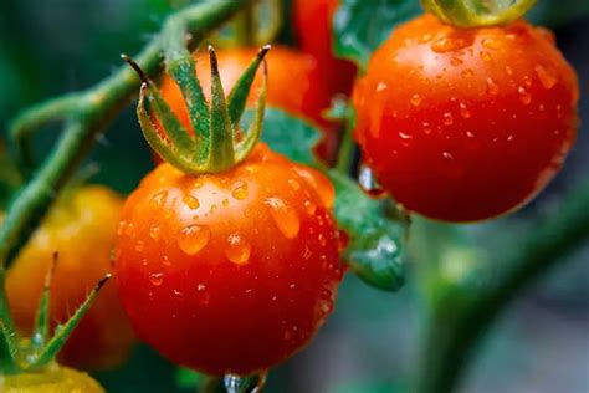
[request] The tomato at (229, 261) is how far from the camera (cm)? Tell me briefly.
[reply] Measured from the camera, the tomato at (229, 261) is 21.0 cm away.
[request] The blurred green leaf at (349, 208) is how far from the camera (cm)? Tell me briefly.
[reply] Measured from the camera, the blurred green leaf at (349, 208) is 24.3 cm away.
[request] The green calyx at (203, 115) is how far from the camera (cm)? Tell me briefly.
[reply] Measured from the camera, the green calyx at (203, 115) is 21.5 cm away.
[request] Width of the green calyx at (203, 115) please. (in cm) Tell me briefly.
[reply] The green calyx at (203, 115) is approximately 1.7 cm in width.
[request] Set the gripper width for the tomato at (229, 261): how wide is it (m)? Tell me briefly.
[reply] The breadth of the tomato at (229, 261) is about 0.029 m.
